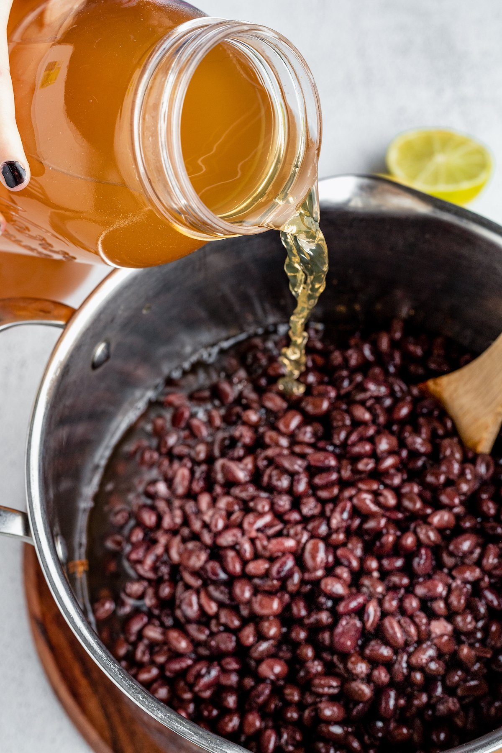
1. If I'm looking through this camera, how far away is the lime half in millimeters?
578 mm
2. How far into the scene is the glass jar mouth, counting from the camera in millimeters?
345 mm
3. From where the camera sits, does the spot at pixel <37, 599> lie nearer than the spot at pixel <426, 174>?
Yes
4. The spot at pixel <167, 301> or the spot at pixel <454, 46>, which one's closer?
The spot at pixel <167, 301>
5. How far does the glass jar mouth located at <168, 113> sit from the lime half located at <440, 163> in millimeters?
269 mm
